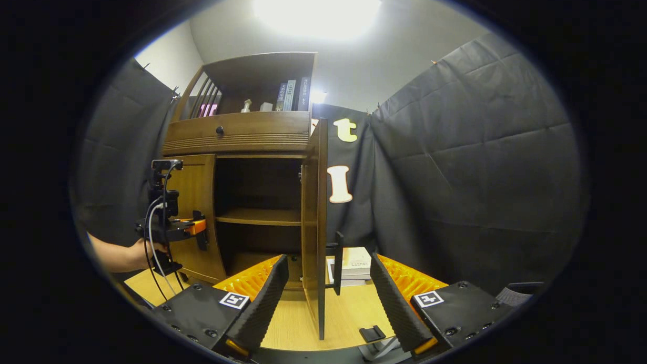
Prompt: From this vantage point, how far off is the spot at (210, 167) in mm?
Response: Around 459 millimetres

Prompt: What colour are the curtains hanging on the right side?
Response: Dark grey or black

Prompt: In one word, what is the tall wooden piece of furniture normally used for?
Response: Storage

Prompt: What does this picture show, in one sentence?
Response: A fisheye view past two black and orange gripper jaws shows a wooden cabinet with its doors open, with dark curtains around it and a hand holding another device on the left.

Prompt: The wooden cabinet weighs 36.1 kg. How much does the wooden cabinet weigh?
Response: 36.1 kg

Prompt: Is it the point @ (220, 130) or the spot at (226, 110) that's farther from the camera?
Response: The spot at (226, 110)

